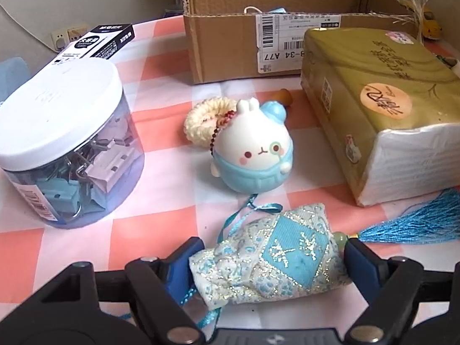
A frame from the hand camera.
1. To grasp the blue brocade sachet, what opening width is needed?
[a] 1.9 cm [b] 3.8 cm
b
2. i need the depth for the gold tissue pack
[a] 15.5 cm [b] 1.9 cm [c] 3.8 cm [d] 7.7 cm
a
3. Which is more close to camera, the blue brocade sachet or the blue tassel?
[a] the blue brocade sachet [b] the blue tassel
a
4. Is the open cardboard box or is the rabbit squishy the farther one from the camera?
[a] the rabbit squishy [b] the open cardboard box
b
5. How far from the camera would you say the cream scrunchie is?
[a] 2.5 cm [b] 5.2 cm [c] 22.2 cm [d] 10.7 cm
c
